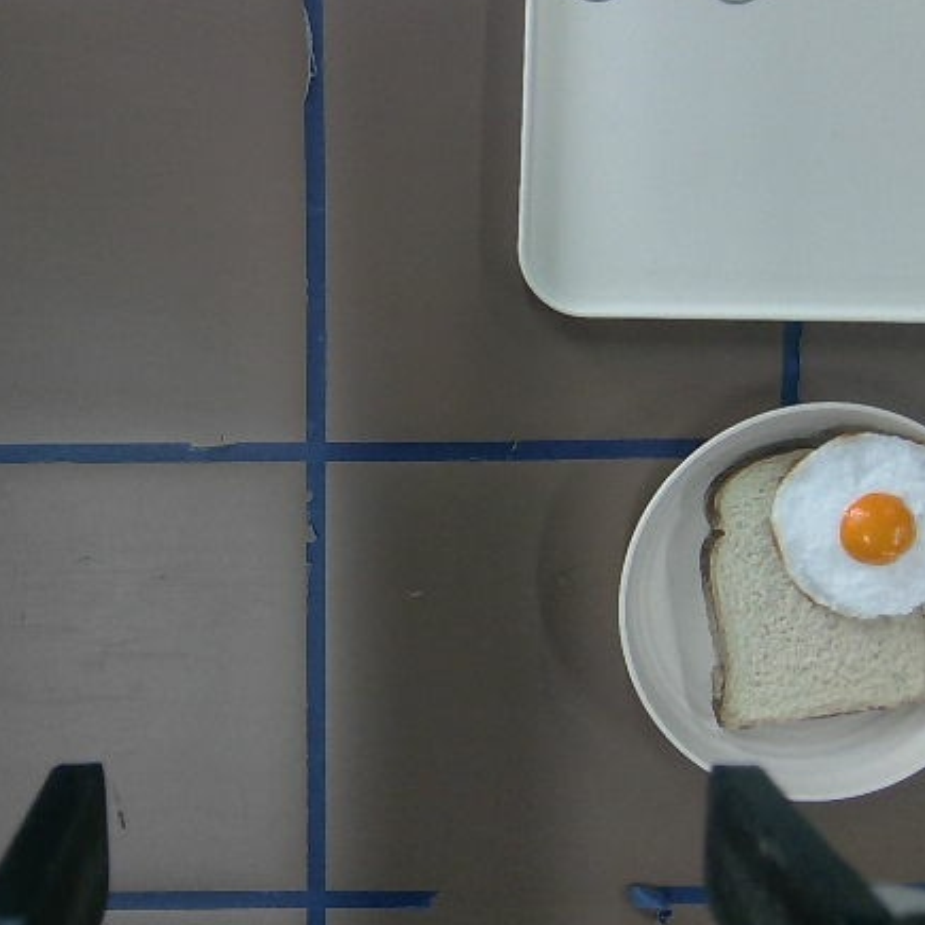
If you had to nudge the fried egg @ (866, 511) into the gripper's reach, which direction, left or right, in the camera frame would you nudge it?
left
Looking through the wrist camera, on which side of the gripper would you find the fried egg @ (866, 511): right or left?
right
